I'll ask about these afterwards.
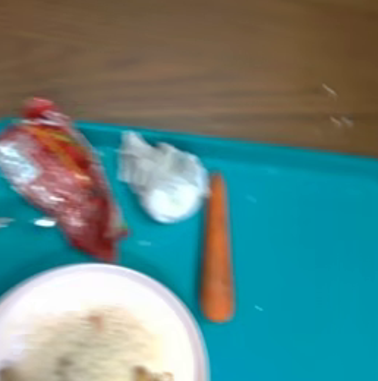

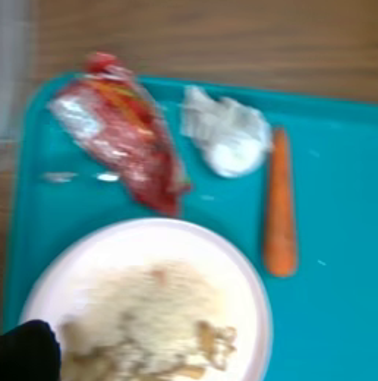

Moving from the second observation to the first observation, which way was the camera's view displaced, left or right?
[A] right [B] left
A
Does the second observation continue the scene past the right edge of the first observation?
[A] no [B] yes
A
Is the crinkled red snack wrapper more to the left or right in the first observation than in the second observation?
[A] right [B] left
B
